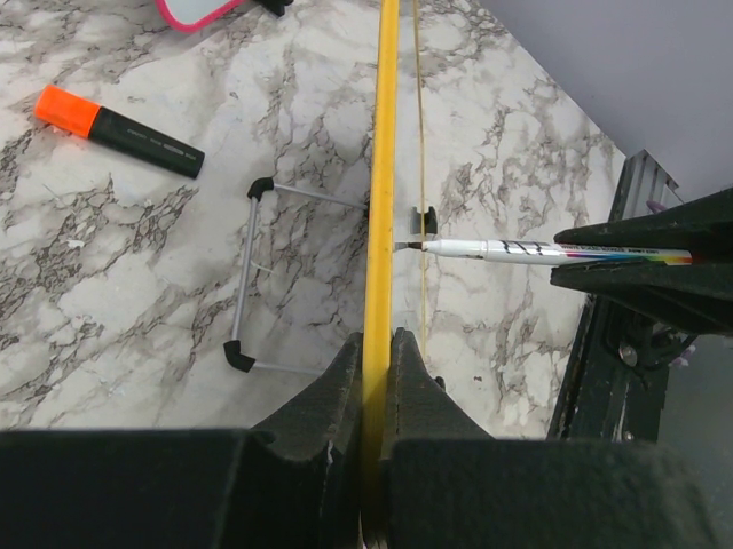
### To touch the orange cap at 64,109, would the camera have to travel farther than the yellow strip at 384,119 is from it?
yes

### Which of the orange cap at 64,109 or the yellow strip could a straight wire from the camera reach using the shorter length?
the yellow strip

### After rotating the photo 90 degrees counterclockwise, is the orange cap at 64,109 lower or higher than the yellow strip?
lower

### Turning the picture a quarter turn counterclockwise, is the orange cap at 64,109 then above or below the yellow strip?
below

